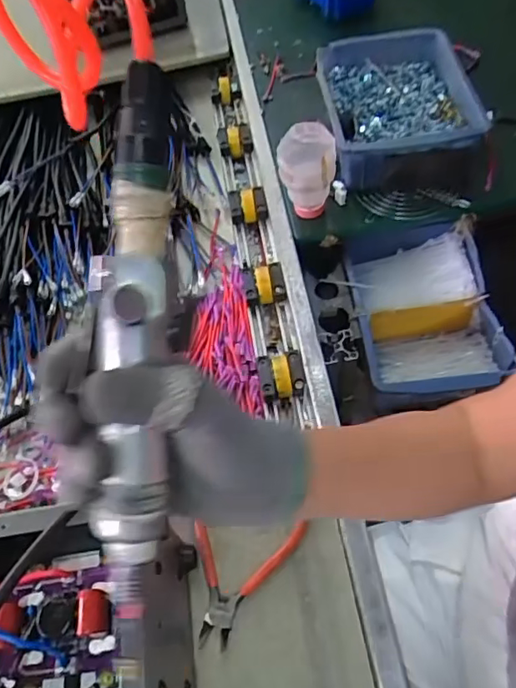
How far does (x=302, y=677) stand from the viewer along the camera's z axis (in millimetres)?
454

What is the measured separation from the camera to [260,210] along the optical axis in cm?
77.6

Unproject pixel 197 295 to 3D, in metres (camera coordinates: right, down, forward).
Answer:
(-0.083, -0.066, 0.750)

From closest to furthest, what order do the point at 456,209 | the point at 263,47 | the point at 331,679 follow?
the point at 331,679 < the point at 456,209 < the point at 263,47

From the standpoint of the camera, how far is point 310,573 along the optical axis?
1.606ft

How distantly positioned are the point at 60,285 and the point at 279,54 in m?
0.540

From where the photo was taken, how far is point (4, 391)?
2.219 ft

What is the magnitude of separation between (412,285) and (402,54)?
344mm

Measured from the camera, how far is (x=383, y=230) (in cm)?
71.4

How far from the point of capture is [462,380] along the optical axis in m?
0.616

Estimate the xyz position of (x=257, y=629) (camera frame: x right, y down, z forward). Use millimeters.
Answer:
(0, 242, 471)

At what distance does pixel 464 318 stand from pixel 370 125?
0.281m

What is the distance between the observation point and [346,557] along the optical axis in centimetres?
48.7

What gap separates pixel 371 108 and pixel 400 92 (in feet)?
0.200

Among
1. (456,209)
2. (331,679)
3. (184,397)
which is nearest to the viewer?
(184,397)

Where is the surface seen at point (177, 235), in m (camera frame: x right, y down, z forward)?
(-0.119, -0.161, 0.805)

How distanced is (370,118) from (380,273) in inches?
8.12

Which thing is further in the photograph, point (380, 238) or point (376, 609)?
point (380, 238)

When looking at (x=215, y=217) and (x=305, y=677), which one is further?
(x=215, y=217)

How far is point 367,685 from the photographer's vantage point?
44.8 centimetres

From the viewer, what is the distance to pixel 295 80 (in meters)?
0.882

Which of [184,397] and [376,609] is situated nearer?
[184,397]

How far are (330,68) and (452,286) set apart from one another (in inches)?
13.95
